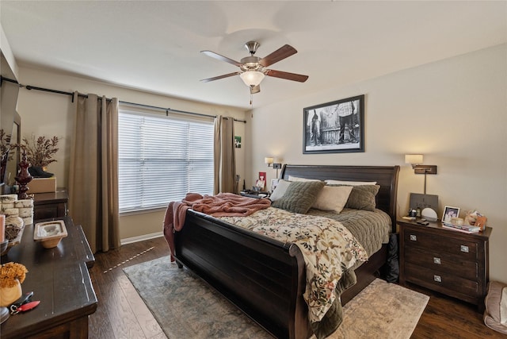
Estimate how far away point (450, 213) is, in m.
2.479
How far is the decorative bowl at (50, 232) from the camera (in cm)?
139.3
